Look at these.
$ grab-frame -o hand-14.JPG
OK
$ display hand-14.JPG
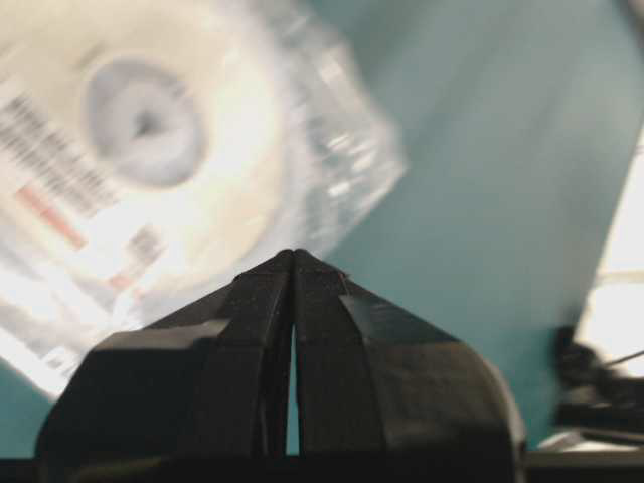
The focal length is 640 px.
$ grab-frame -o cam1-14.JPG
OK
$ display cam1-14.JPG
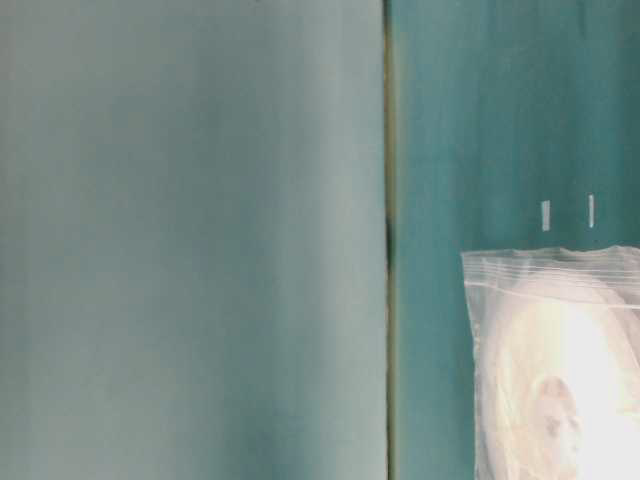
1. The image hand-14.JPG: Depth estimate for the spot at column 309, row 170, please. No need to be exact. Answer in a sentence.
The camera is 14 inches from the spot at column 309, row 170.
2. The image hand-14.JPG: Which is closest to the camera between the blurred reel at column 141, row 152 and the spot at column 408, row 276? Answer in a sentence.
The blurred reel at column 141, row 152 is closest.
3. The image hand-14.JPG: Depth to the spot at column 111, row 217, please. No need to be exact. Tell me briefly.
Around 10 inches.
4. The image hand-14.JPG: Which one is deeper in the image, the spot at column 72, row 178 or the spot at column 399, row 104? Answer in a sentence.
The spot at column 399, row 104 is further away.
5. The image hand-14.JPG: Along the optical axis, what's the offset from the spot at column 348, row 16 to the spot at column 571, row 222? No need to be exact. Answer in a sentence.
I'd say 6 inches.
